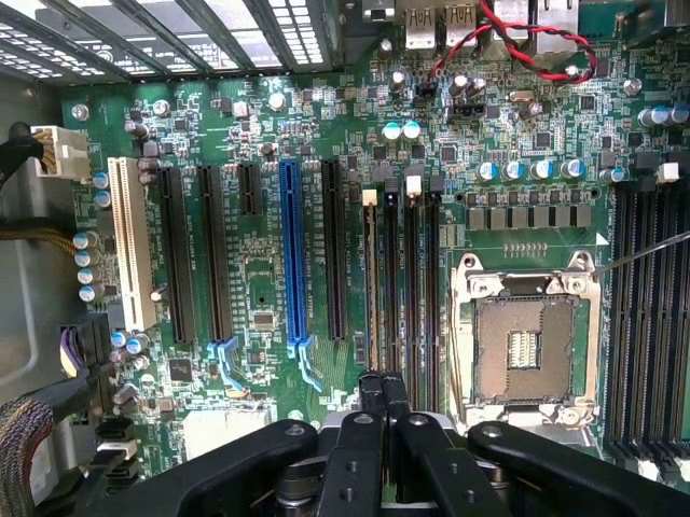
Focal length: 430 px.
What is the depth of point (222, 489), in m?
0.083
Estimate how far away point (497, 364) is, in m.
0.219
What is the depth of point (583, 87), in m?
0.201
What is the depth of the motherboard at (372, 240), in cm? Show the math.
Real size ≈ 28.3 cm
Edges: (80, 241), (654, 240)
Apparent size = √((654 - 80)² + (241 - 240)²) = 574 px
Distance = focal length · real size / apparent size = 430 · 28.3 / 574 = 21.2 cm
